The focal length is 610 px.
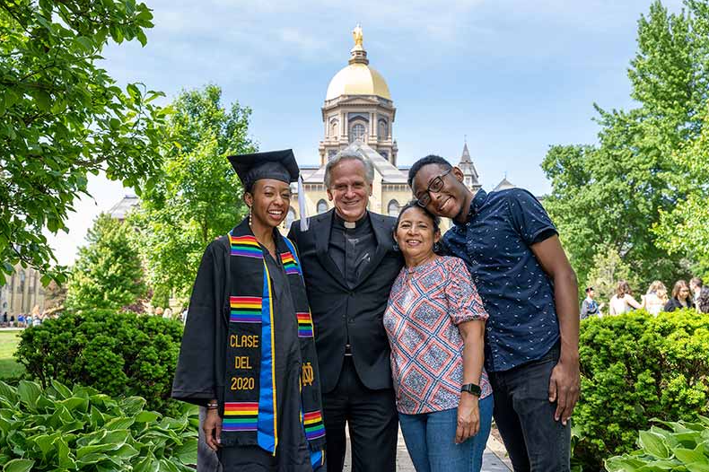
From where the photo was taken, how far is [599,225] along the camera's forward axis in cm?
3429

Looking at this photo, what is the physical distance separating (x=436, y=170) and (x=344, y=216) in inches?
26.7

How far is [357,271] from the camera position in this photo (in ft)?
11.9

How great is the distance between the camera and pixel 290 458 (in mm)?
3164

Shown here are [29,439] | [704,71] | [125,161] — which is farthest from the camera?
[704,71]

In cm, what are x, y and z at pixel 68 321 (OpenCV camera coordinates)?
(-281, 84, 597)

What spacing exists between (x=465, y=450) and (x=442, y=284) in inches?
33.7

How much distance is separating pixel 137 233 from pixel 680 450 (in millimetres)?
34227

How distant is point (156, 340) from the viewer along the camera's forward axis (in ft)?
19.5

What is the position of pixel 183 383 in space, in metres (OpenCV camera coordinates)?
(-0.86, 0.74, 3.06)

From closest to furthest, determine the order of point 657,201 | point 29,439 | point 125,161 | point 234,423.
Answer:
point 234,423 < point 29,439 < point 125,161 < point 657,201

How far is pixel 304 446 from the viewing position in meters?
3.19

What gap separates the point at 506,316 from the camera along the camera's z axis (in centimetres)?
321

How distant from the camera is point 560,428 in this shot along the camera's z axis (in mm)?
3115

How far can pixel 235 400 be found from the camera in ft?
10.2

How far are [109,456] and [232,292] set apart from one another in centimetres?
183

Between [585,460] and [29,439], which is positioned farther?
[585,460]

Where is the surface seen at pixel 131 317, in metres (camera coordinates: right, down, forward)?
(-2.29, 0.83, 6.24)

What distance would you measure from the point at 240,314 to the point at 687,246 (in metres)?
20.3

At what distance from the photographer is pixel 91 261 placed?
39554 millimetres

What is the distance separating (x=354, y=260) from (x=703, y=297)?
27.8 feet

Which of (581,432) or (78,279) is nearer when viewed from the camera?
(581,432)

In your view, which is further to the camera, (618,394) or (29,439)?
(618,394)
